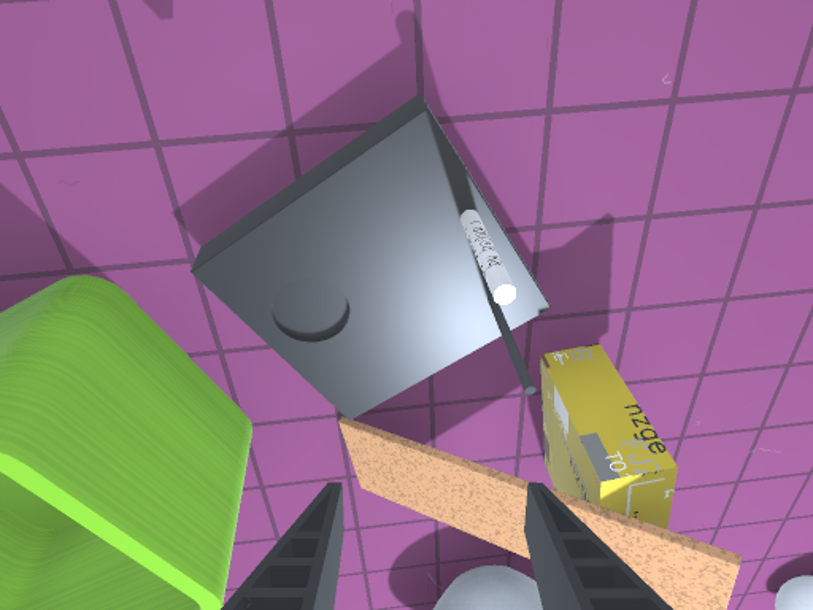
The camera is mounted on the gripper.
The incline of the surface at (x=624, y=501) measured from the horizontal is 0°.
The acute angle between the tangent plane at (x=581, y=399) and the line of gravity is 0°.
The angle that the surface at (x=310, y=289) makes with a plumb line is 90°.
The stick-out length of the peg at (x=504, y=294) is 57mm.
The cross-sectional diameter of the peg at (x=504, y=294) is 7mm.
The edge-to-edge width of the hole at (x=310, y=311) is 34mm.
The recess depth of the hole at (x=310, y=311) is 4mm.
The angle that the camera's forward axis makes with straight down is 34°.
